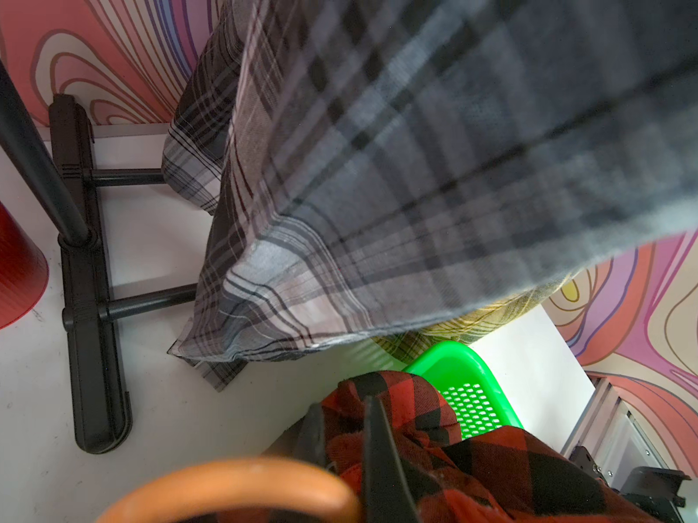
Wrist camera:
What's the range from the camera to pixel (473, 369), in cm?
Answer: Approximately 39.8 centimetres.
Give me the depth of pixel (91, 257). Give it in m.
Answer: Approximately 0.286 metres.
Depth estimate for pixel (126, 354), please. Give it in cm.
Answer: Approximately 29.5 centimetres.
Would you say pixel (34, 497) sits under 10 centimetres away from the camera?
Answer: No.
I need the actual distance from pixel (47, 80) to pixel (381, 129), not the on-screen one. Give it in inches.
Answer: Approximately 19.1 inches.
